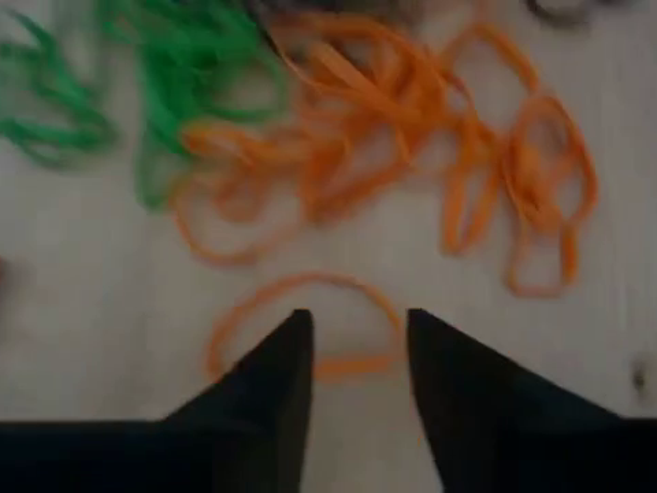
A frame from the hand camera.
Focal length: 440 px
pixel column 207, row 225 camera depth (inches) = 7
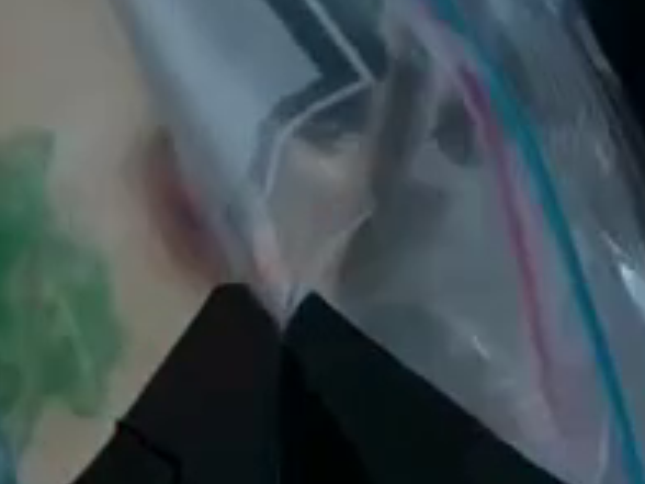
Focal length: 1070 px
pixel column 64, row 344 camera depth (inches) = 15
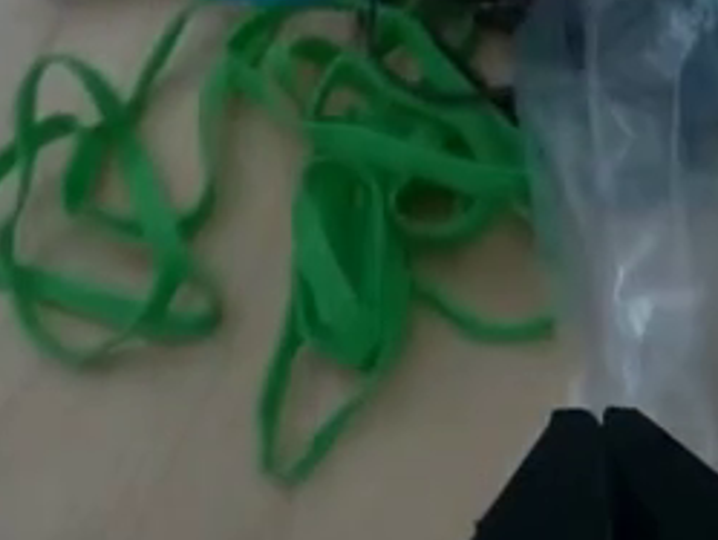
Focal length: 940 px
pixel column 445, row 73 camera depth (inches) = 8
